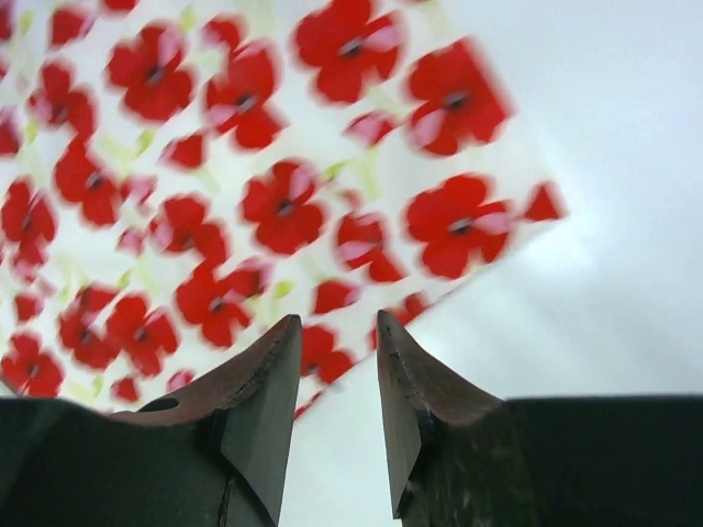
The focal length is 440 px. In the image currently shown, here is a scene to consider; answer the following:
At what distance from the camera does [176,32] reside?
0.886 ft

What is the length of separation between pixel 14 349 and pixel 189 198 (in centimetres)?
21.9

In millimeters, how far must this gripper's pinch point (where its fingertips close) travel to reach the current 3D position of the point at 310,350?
157

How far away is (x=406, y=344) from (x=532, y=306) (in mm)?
177

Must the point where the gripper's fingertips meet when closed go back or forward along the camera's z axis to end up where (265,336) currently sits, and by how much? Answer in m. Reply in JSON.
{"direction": "back", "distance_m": 0.031}

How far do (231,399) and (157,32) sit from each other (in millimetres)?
280

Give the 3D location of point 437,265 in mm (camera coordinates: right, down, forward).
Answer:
(52, -1, 267)

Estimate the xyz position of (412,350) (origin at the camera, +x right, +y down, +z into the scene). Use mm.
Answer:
(14, 20, 106)

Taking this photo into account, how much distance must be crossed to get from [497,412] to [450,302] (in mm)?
242

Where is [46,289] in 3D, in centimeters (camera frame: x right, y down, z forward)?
(-24.2, 1.8, 33.9)

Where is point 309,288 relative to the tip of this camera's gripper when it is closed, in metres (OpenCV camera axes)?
(-0.024, -0.005, 0.140)

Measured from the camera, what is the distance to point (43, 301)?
342 mm

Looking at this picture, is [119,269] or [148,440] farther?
[119,269]

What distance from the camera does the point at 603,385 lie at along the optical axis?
0.26 metres

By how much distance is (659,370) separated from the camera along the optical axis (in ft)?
0.83

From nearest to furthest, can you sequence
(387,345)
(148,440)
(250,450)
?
(148,440)
(250,450)
(387,345)

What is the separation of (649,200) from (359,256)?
0.17 meters

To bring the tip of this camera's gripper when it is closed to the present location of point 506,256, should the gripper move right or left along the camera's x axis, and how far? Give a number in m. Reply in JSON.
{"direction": "right", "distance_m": 0.096}

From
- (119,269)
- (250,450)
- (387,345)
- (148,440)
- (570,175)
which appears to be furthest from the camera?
(119,269)

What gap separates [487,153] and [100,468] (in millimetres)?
245

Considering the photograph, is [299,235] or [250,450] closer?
[250,450]

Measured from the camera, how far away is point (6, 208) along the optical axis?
12.98 inches

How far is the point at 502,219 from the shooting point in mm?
253

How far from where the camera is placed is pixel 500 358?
27.2 cm

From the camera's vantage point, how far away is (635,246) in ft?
0.79

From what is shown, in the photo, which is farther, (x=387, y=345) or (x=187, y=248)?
(x=187, y=248)

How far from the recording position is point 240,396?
0.08 meters
